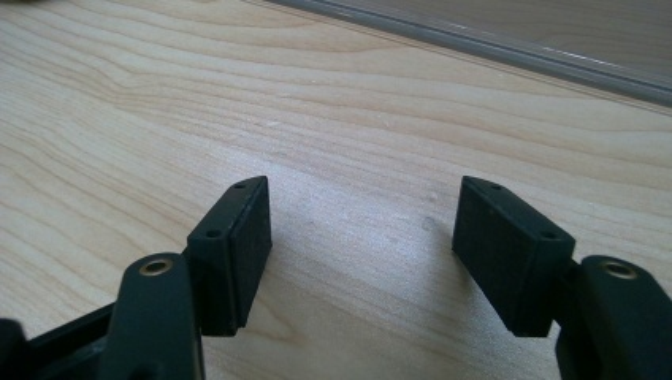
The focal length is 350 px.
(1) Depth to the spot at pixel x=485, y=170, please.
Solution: approximately 12.5 centimeters
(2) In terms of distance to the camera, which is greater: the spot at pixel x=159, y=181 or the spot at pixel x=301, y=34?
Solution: the spot at pixel x=301, y=34
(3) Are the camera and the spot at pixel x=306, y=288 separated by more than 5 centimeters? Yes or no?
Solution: yes
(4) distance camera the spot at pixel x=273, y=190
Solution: approximately 12.1 centimeters
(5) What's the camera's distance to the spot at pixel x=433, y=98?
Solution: approximately 14.1 centimeters
